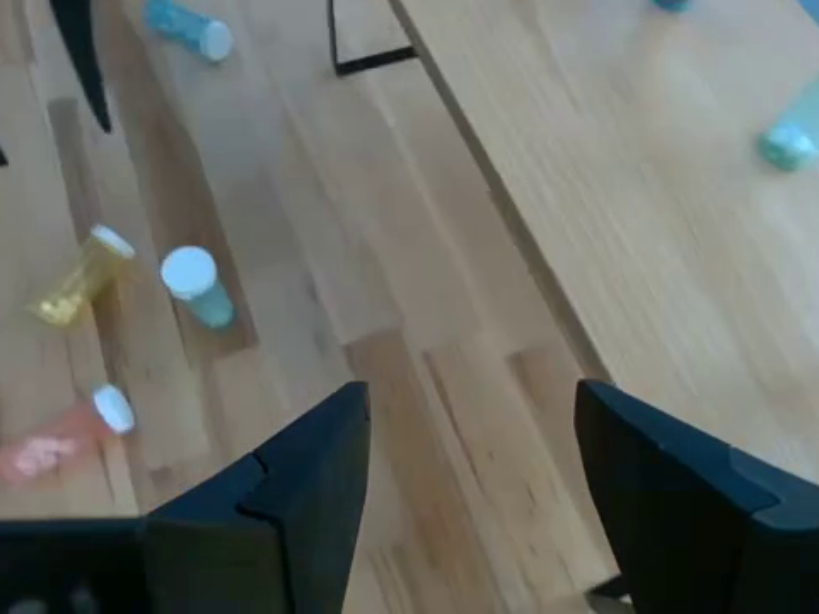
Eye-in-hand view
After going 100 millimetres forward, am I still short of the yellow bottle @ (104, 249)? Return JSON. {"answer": true}
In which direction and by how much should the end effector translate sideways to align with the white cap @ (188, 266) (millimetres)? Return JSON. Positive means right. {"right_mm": -136}
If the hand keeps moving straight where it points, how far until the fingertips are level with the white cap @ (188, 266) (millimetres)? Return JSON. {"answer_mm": 177}
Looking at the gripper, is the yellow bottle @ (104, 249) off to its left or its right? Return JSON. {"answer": "left"}
